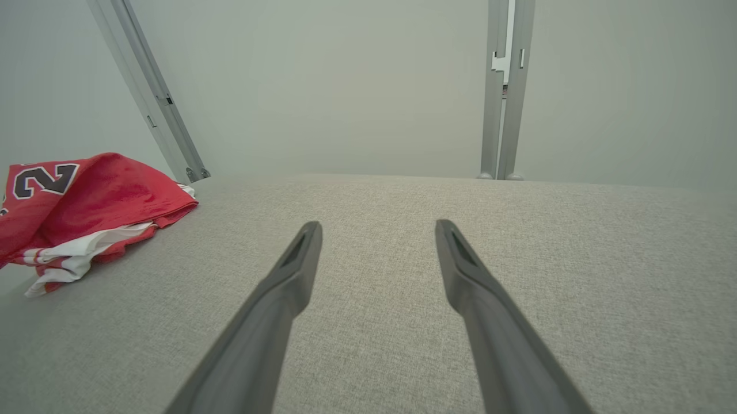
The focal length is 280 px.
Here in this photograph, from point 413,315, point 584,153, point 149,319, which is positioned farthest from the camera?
point 584,153

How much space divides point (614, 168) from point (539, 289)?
21.40 inches

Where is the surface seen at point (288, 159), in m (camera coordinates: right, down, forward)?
(-0.249, -0.143, 0.879)

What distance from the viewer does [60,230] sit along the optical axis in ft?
1.091

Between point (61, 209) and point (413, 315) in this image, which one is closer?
point (413, 315)

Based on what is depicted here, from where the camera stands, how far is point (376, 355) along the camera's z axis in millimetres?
193

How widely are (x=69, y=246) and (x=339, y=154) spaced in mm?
591

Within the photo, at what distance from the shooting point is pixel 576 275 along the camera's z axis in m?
0.224

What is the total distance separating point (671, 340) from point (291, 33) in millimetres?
804

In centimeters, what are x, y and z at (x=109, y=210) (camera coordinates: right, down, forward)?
(-34.5, 0.6, 36.5)

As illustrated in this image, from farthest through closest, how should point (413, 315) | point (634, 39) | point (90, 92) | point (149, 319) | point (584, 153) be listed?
point (90, 92) → point (584, 153) → point (634, 39) → point (149, 319) → point (413, 315)

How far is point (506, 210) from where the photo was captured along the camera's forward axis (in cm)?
31.5

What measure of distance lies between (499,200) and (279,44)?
0.655 meters

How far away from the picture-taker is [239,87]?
803 mm

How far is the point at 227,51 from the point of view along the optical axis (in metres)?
0.755

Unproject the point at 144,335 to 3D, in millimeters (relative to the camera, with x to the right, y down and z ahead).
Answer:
(-195, 113, 240)

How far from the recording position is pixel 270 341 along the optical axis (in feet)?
0.216

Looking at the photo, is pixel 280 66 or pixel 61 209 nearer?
pixel 61 209

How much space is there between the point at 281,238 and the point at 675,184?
29.67 inches

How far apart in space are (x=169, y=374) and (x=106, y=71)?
0.876 m

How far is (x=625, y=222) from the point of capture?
0.275 metres

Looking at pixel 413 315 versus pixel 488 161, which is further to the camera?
pixel 488 161

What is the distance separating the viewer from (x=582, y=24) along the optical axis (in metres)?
0.484
